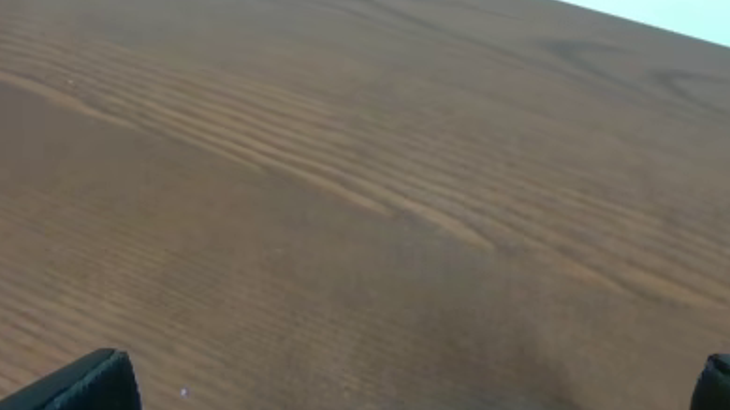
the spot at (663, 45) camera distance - 21 inches
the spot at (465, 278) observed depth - 12 inches
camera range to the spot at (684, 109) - 18 inches
